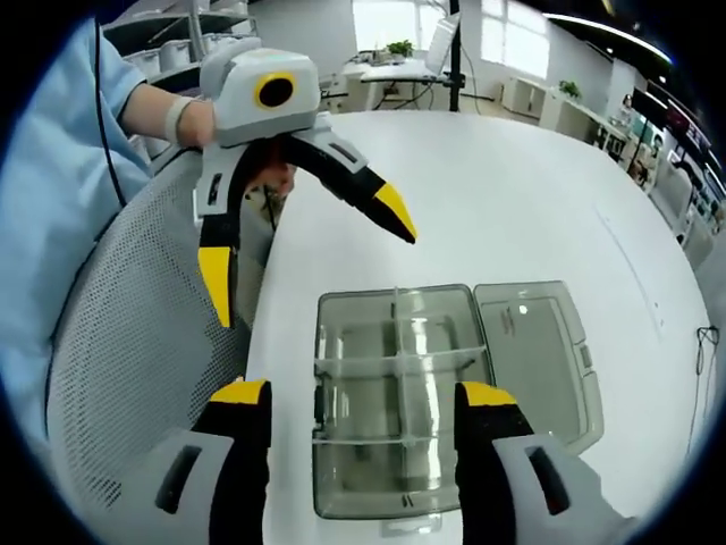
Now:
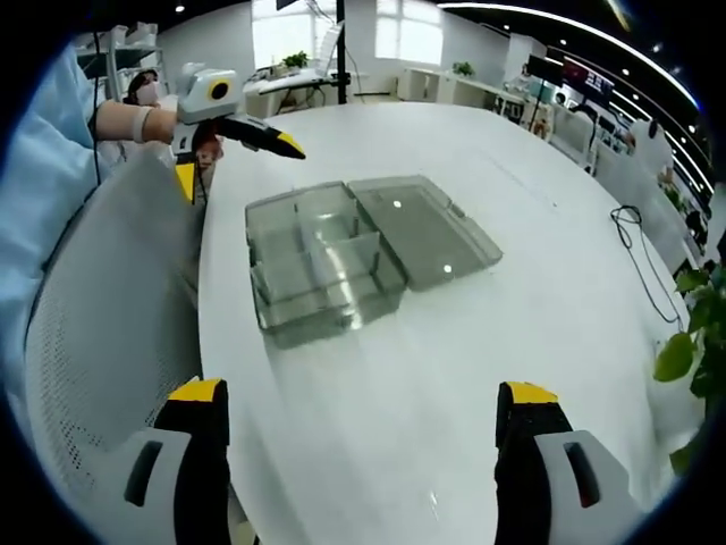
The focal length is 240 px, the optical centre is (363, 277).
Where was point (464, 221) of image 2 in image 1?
[587, 375]
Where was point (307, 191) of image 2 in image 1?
[414, 291]
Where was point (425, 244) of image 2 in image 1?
[538, 413]
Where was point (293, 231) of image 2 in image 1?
[382, 330]
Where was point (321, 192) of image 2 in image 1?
[433, 295]
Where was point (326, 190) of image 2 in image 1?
[440, 293]
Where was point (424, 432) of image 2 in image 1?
out of view
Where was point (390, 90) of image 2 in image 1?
[495, 97]
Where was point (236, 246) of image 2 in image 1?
[302, 327]
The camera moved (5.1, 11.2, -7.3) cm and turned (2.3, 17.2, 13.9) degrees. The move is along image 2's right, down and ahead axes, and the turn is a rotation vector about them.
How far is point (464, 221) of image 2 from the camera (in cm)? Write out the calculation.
Same point in image 1: (587, 375)
Lens distortion: too large to triangulate
Estimated depth ~ 25.1 cm
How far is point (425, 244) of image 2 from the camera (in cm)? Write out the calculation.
Same point in image 1: (538, 413)
Lens distortion: too large to triangulate
Estimated depth ~ 23.1 cm
